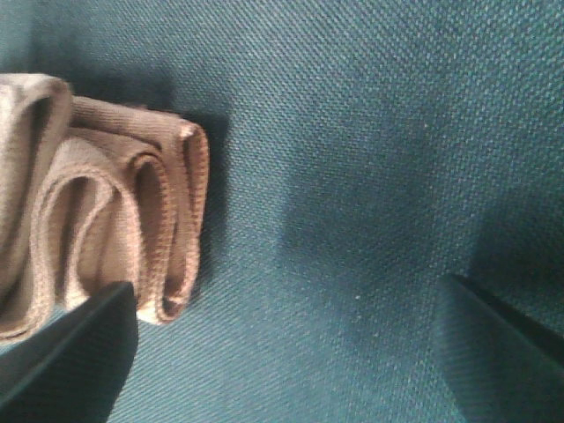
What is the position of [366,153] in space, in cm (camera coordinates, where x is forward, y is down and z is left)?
(14.1, -1.4, -2.7)

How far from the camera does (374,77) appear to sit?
137 millimetres

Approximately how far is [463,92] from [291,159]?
5.8 centimetres

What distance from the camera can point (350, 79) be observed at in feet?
0.462

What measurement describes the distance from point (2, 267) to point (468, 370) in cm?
13.7

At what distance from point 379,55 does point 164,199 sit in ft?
0.271

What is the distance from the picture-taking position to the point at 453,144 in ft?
0.424

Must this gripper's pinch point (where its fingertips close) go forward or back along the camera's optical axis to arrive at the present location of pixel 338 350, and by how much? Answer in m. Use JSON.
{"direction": "forward", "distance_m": 0.033}

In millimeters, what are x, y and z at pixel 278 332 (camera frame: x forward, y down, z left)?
(163, 50, 1)

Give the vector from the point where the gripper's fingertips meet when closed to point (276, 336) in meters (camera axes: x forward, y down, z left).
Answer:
(0.043, 0.021, 0.002)

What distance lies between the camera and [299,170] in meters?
0.153

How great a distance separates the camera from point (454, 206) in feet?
0.430

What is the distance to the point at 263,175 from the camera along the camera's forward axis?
15.9 centimetres

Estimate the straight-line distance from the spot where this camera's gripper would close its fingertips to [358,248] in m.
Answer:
0.039

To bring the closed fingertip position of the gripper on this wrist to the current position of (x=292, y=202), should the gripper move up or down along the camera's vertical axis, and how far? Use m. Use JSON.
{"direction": "up", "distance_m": 0.029}

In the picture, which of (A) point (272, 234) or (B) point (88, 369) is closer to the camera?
(B) point (88, 369)

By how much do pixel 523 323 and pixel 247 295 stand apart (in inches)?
3.94

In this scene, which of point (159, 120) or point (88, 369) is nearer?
point (88, 369)

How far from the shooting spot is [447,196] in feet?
0.432

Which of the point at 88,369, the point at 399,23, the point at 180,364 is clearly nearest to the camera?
the point at 88,369

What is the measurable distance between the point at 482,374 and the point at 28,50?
0.230 m

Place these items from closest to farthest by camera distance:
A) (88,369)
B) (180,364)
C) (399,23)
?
(88,369) < (399,23) < (180,364)

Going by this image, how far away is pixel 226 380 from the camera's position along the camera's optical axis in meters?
0.177

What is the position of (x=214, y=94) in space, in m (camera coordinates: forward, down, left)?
(0.166, -0.038, 0.025)

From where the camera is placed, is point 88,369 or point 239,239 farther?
point 239,239

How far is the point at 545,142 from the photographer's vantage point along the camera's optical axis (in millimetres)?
118
